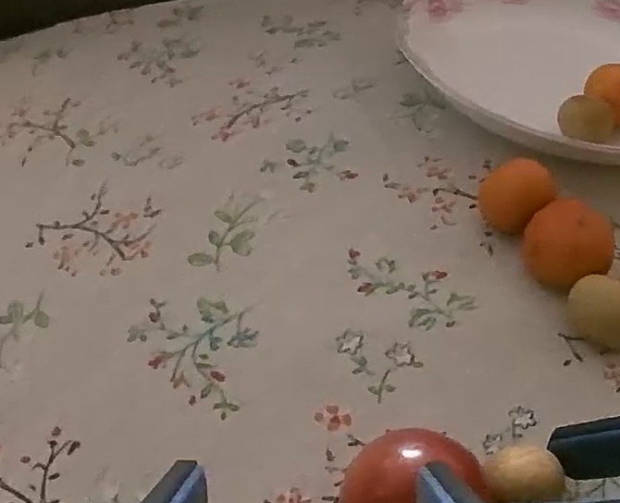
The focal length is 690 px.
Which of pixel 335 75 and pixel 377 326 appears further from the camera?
pixel 335 75

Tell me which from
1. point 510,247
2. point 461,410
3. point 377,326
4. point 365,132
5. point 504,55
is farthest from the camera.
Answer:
point 504,55

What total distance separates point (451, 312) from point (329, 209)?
72 millimetres

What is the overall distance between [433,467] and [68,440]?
135 millimetres

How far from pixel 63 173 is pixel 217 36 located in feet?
0.448

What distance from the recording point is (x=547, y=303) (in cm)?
25.6

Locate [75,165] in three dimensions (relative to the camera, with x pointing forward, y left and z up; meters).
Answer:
(0.316, 0.111, 0.042)

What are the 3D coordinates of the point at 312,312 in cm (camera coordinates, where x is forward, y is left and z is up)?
(25.4, -0.1, -2.2)

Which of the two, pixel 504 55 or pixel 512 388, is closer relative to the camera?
pixel 512 388

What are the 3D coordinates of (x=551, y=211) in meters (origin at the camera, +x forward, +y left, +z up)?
(0.254, -0.092, 0.017)

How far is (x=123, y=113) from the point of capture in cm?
34.5

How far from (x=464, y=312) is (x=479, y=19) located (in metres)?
0.209

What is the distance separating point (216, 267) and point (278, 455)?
8.5cm

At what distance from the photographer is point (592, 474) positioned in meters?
0.189

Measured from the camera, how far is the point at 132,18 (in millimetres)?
412

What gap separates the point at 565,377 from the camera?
0.765 ft

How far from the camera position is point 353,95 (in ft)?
1.153

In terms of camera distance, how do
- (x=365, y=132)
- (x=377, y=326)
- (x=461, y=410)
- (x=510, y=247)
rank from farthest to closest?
(x=365, y=132) > (x=510, y=247) > (x=377, y=326) > (x=461, y=410)

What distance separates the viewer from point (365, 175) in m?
0.308

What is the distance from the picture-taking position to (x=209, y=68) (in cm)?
37.1

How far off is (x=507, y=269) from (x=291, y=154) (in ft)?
0.371

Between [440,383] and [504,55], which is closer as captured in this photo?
[440,383]

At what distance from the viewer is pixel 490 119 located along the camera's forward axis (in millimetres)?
287
